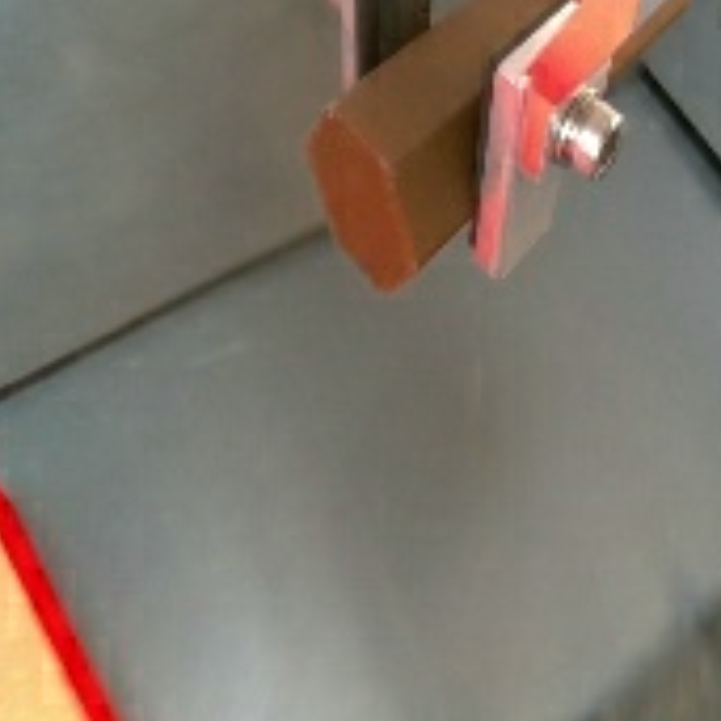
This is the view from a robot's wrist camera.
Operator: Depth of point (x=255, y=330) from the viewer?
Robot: Depth: 323 millimeters.
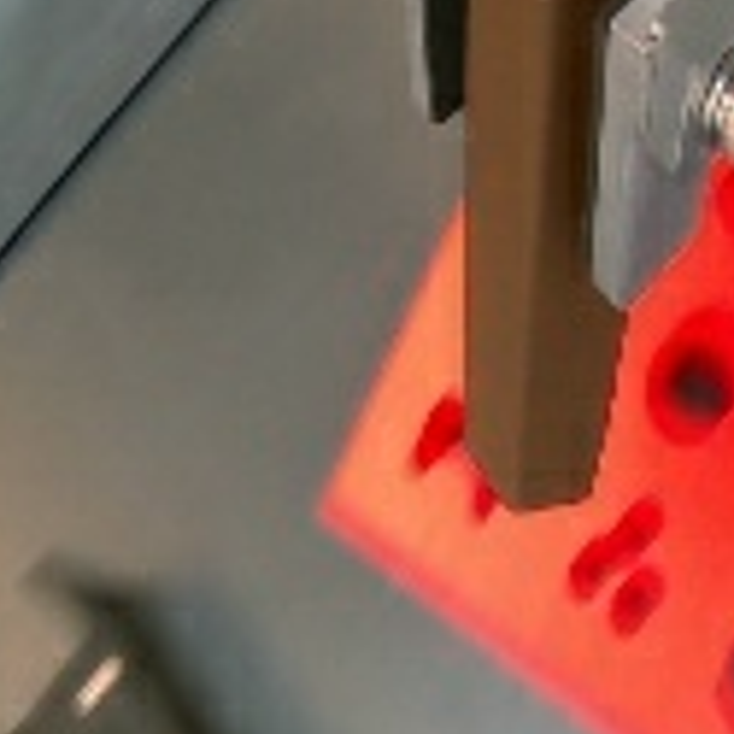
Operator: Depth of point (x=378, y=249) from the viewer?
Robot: Depth: 481 millimeters.
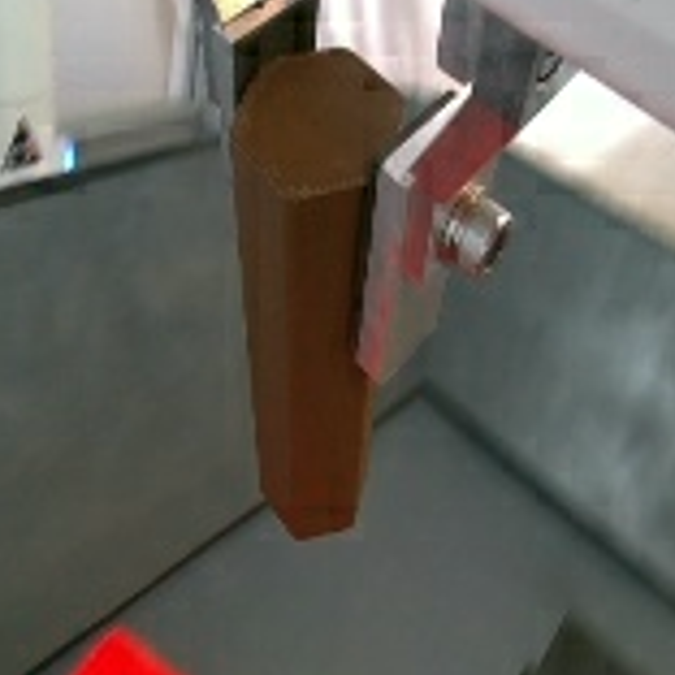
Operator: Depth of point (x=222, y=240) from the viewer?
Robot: Depth: 525 millimeters.
